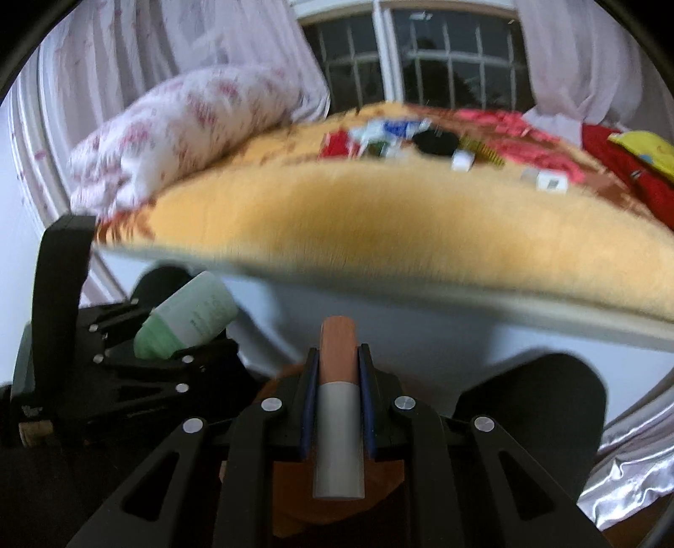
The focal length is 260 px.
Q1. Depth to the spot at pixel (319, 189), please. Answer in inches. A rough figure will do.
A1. about 8 inches

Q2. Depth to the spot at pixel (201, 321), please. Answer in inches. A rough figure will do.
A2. about 6 inches

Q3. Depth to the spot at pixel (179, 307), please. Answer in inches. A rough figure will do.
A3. about 6 inches

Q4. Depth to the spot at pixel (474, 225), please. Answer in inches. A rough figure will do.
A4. about 6 inches

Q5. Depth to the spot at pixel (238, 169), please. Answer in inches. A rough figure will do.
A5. about 14 inches

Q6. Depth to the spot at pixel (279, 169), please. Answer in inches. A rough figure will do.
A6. about 12 inches

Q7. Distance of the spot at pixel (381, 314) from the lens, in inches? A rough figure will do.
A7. about 11 inches

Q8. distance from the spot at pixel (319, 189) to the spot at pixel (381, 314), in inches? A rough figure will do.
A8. about 6 inches

